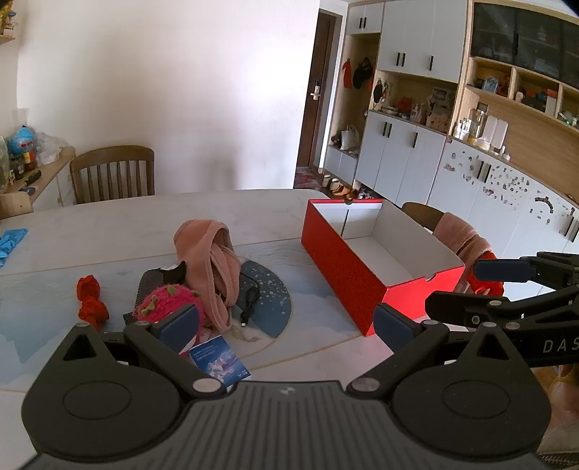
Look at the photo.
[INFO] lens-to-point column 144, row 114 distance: 1.14 m
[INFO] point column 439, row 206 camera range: 2.03 m
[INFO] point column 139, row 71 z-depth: 1.00 m
